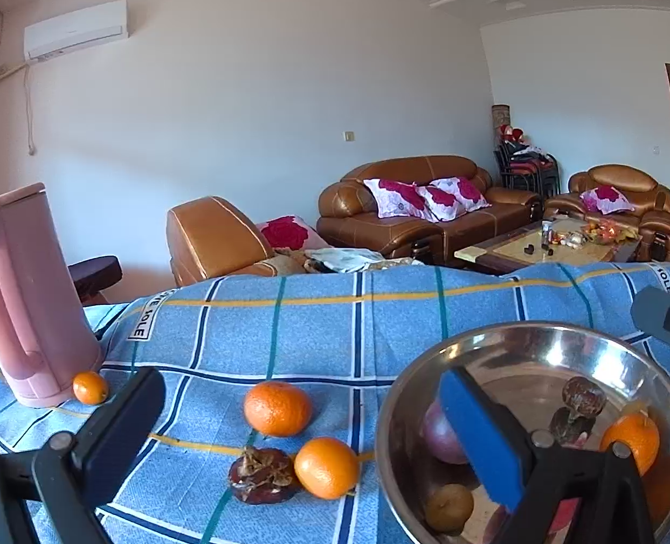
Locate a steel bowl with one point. (516, 339)
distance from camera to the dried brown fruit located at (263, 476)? Around 0.16 metres.
